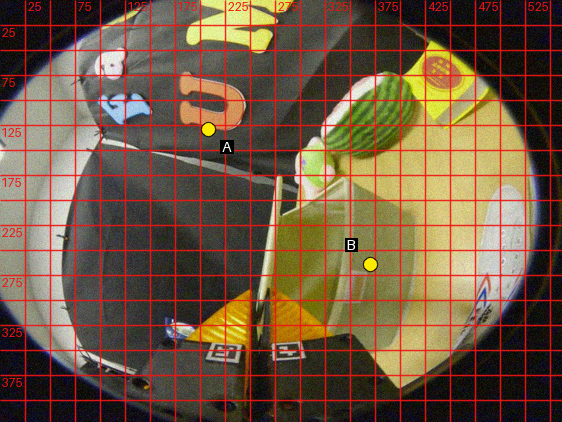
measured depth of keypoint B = 18.0 cm
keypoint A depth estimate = 74.5 cm
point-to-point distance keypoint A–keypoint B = 86.0 cm
